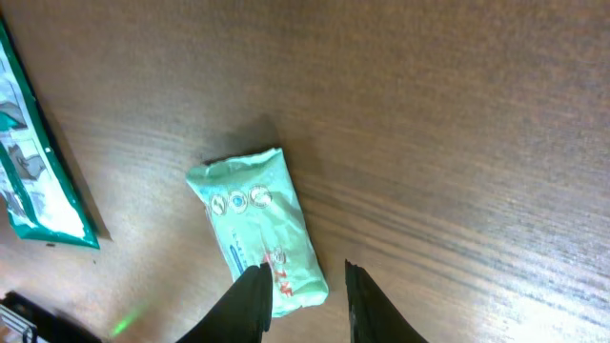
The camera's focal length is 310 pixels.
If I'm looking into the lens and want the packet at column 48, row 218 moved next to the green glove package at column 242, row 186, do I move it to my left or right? left
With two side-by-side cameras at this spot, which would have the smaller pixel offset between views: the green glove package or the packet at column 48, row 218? the packet
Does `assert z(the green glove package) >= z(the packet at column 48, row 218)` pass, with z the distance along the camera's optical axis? no
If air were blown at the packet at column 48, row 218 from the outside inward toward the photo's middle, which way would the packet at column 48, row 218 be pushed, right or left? right
